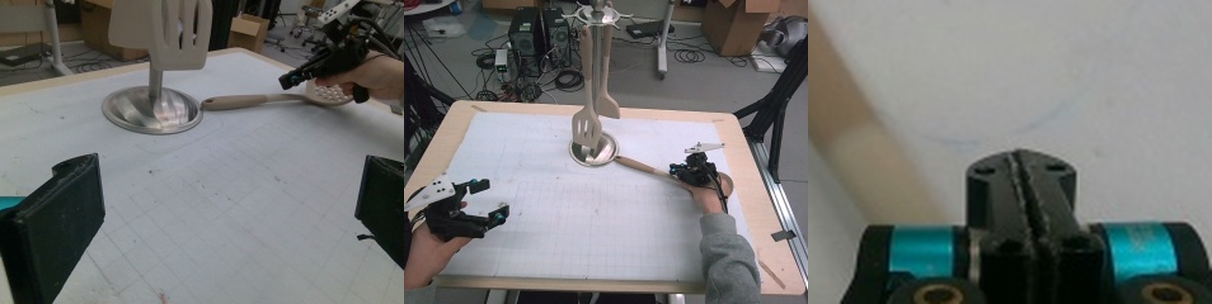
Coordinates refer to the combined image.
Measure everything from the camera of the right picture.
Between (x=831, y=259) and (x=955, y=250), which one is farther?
(x=831, y=259)

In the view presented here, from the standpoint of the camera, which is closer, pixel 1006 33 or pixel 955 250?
pixel 955 250

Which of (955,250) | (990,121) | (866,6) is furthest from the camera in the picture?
(866,6)

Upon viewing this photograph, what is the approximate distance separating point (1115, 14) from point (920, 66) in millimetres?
58

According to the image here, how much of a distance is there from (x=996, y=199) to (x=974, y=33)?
0.298ft

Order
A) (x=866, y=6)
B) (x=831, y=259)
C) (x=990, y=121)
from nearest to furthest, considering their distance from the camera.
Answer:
1. (x=831, y=259)
2. (x=990, y=121)
3. (x=866, y=6)

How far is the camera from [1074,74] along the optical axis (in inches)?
6.32

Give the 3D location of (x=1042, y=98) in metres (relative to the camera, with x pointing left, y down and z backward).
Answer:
(-0.008, -0.014, -0.156)

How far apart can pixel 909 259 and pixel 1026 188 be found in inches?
0.87

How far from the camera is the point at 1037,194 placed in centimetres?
8.6

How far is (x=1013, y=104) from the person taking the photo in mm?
154

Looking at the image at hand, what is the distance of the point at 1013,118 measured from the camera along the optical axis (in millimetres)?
152

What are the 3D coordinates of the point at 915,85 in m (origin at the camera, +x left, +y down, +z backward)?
(0.026, -0.018, -0.157)

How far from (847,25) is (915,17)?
0.020m

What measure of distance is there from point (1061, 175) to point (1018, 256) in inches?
0.90

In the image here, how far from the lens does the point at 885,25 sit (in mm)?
168

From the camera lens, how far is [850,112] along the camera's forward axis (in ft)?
0.470

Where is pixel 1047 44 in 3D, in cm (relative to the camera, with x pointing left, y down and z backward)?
(-1.0, -2.9, -16.6)

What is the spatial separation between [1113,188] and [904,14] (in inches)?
3.09

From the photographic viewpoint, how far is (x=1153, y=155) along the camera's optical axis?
148mm

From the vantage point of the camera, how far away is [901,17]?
0.557ft

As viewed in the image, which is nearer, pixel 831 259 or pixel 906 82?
pixel 831 259

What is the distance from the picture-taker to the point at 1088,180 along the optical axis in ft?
0.469
